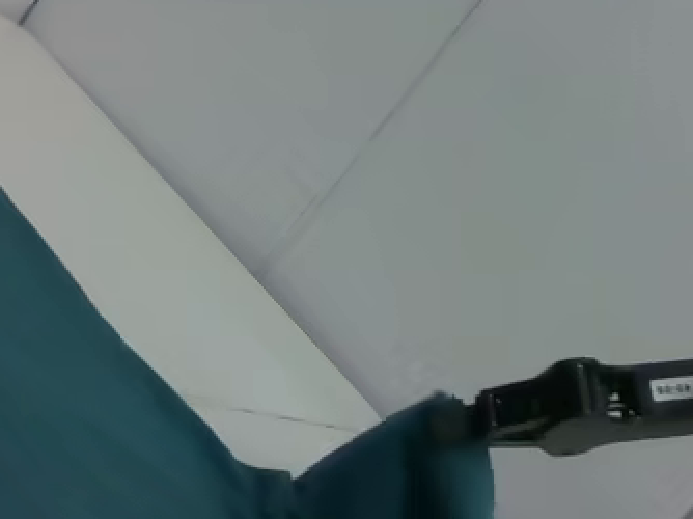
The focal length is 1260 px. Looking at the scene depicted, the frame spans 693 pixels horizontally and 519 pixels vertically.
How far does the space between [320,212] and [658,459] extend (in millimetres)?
327

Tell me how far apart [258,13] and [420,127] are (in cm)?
18.8

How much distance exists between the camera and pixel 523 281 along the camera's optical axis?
3.079 ft

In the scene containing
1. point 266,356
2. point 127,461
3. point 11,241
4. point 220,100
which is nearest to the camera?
point 127,461

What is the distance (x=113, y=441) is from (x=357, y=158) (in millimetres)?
471

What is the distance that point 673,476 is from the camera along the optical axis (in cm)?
87.7

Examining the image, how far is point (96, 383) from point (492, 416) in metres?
0.198

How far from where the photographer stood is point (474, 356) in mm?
950

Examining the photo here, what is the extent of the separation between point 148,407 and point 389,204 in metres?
0.397

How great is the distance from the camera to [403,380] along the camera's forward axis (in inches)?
38.36

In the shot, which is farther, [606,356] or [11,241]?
[606,356]

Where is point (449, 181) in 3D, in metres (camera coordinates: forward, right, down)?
(0.975, 0.079, -0.060)

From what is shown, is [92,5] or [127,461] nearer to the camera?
[127,461]

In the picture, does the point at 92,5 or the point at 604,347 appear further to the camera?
the point at 92,5

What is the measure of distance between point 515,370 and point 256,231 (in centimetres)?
25.5

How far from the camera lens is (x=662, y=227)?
0.897m

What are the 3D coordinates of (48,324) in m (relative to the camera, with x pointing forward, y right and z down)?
(0.648, -0.154, 0.034)

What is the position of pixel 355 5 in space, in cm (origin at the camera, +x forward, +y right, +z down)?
(102.8, 0.8, -20.7)

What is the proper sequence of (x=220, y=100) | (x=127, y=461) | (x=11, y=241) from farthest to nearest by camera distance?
(x=220, y=100) > (x=11, y=241) > (x=127, y=461)

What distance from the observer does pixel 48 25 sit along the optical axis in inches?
46.49

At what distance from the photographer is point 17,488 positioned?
49.7 centimetres

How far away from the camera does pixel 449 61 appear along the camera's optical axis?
0.985m

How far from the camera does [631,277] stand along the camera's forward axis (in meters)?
0.904
